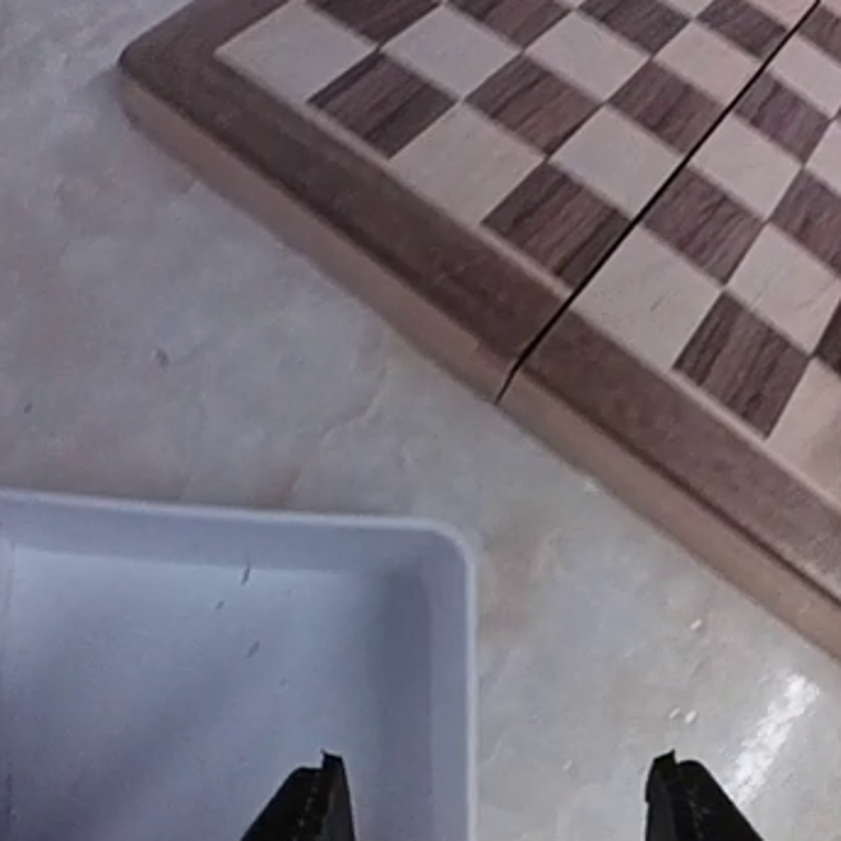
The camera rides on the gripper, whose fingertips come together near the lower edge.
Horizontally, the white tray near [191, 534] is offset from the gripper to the left.
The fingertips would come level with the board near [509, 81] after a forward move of 19 centimetres.
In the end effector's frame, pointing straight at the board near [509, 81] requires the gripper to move up.
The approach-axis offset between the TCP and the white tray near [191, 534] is 7 centimetres.
